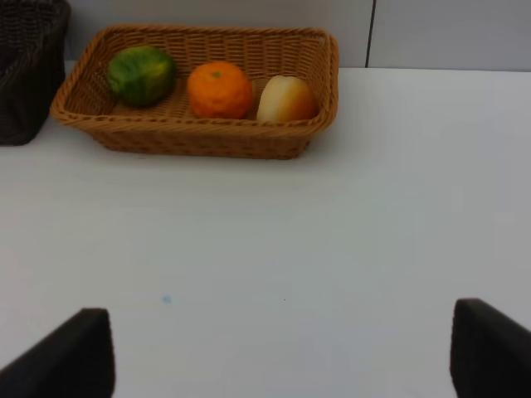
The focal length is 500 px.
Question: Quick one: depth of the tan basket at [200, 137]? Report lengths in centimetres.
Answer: 51.6 centimetres

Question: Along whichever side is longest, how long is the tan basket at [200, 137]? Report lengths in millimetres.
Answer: 297 millimetres

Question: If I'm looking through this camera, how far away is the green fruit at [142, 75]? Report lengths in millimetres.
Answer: 564 millimetres

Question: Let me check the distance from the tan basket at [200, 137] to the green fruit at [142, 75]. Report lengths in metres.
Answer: 0.114 metres

